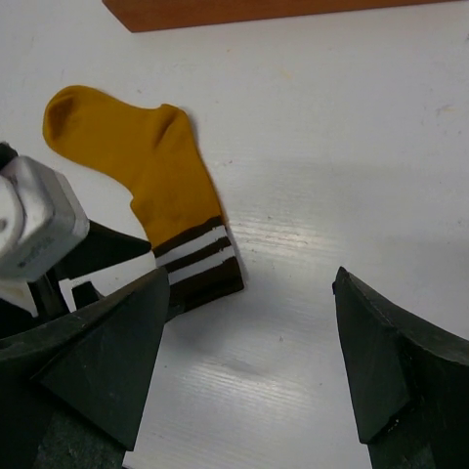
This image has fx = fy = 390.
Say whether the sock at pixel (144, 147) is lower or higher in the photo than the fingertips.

higher

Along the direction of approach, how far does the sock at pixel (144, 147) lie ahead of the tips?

23.1 cm

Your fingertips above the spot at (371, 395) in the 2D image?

yes

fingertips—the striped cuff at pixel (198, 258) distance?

20.2 cm

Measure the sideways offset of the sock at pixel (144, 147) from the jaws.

11.7 cm to the left

